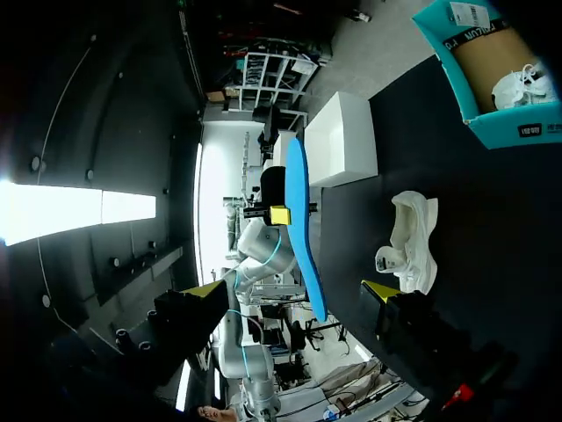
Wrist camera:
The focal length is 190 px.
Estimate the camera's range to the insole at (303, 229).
It's 20.9 centimeters away.

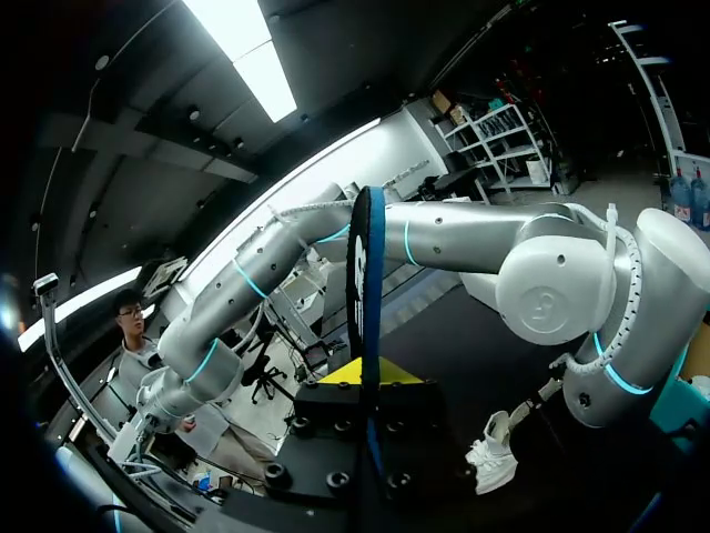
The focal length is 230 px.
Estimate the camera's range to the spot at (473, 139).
It's 387.9 centimeters away.

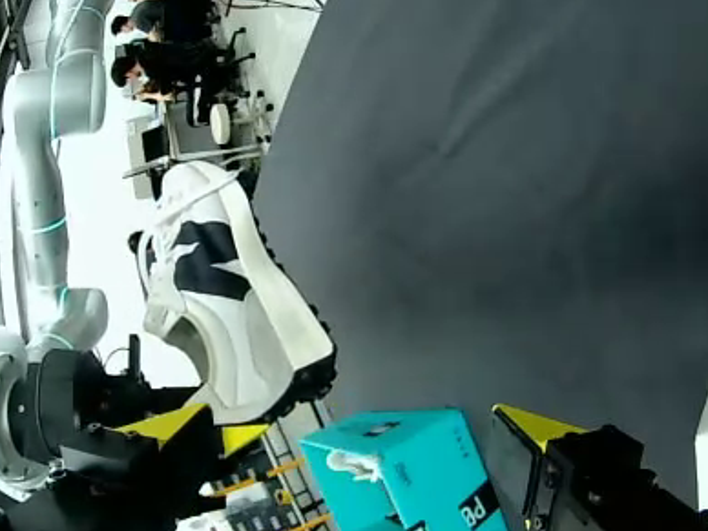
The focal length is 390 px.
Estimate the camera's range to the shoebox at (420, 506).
It's 44.8 centimeters away.

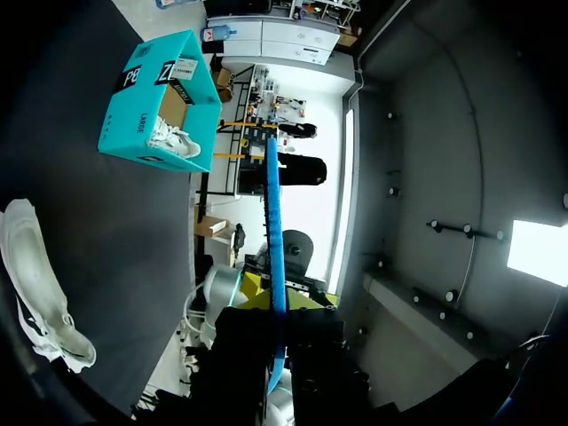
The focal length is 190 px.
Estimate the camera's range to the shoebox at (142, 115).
It's 22.1 centimeters away.

